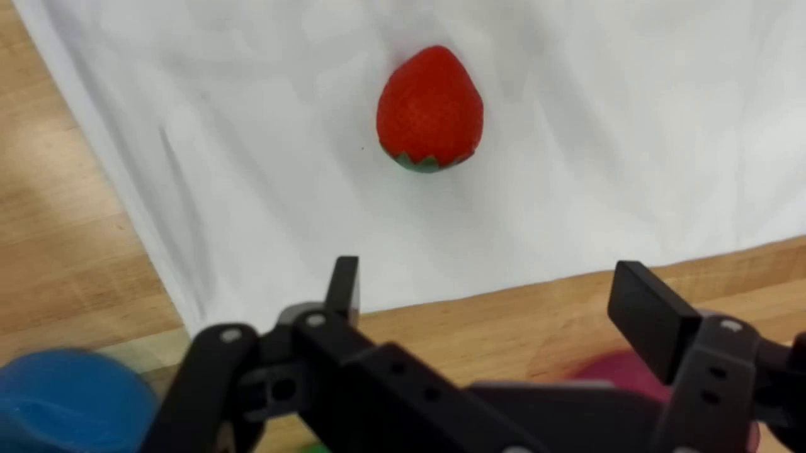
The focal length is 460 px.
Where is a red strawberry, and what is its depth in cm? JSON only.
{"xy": [431, 107], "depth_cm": 18.0}
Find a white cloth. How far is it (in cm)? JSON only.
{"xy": [252, 156], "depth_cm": 22.3}
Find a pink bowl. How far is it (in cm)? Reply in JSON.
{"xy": [619, 371], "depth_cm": 29.7}
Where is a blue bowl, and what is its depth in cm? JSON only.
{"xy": [68, 403], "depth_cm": 25.3}
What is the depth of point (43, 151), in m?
0.22
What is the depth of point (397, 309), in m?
0.28
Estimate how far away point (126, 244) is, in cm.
24.5
